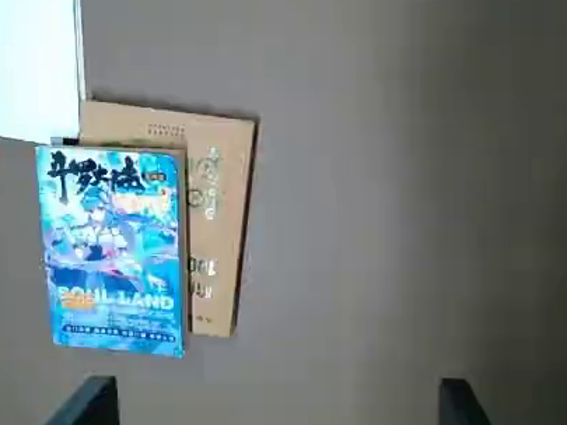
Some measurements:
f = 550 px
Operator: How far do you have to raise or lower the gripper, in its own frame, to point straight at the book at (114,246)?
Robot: 1.3 in down
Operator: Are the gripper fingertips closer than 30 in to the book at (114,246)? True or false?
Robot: true
